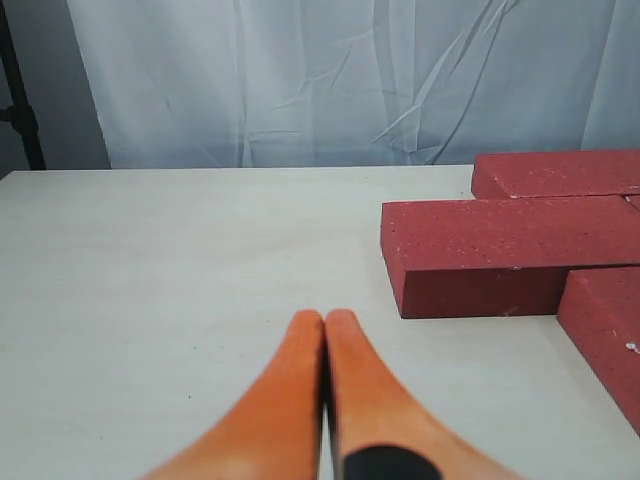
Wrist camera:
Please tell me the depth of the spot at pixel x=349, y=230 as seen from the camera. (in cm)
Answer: 53.7 centimeters
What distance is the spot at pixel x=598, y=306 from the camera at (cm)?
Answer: 35.1 centimeters
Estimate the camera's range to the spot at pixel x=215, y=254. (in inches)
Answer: 19.6 inches
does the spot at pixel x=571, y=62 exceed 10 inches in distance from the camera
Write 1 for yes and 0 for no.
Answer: 1
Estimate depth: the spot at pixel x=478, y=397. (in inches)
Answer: 13.3 inches
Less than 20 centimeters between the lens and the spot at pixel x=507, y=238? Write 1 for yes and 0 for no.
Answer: 0
